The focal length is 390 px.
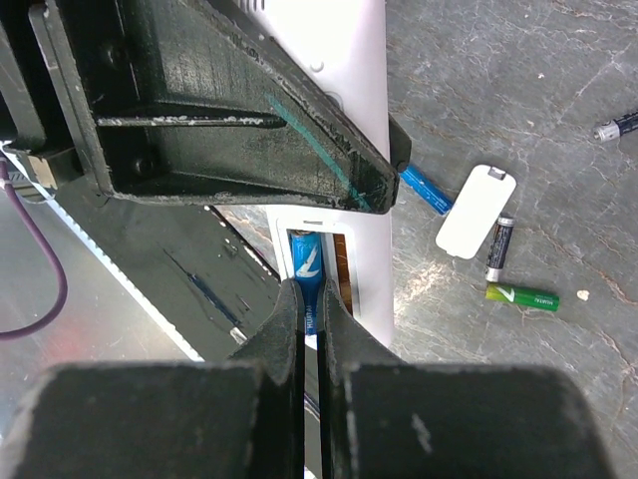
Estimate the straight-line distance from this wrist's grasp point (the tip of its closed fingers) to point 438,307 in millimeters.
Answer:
156

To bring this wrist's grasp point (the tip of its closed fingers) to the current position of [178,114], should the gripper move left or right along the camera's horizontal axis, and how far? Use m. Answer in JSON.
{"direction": "left", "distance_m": 0.034}

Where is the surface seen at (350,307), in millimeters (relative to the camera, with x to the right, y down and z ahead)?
(12, 25, 146)

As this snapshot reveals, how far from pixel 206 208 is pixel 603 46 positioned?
279 millimetres

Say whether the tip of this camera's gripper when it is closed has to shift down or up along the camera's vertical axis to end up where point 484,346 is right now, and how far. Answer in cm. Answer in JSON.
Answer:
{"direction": "down", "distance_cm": 5.6}

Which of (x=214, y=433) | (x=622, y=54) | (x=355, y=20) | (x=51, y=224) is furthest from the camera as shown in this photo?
(x=51, y=224)

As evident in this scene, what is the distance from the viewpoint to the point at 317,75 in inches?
3.92

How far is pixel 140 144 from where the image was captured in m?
0.114

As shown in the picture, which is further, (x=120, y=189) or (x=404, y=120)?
(x=404, y=120)

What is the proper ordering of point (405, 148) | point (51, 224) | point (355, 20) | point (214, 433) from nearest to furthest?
point (214, 433)
point (355, 20)
point (405, 148)
point (51, 224)

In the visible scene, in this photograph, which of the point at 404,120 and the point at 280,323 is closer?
the point at 280,323

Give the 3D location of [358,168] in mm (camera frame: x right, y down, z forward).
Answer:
(11, -19, 102)

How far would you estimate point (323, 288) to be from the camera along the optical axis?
0.141 meters

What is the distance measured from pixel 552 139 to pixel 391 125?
161 mm

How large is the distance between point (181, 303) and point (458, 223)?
0.799 ft

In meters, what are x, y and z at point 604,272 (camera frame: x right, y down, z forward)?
(0.176, 0.020, 0.236)

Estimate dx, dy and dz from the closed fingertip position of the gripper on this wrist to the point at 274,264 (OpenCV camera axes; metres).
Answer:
(-0.031, 0.001, 0.160)

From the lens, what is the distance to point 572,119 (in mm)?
222

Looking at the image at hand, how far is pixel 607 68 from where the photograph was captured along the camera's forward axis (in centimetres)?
21.1

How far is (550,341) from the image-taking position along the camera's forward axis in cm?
25.6

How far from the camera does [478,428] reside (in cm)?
3.1

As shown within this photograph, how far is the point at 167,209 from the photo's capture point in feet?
1.079

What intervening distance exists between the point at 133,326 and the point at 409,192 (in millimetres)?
291

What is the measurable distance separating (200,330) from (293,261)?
24.0cm

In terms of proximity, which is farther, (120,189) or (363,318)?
(363,318)

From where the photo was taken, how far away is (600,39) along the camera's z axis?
0.686 feet

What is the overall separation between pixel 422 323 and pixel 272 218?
0.187m
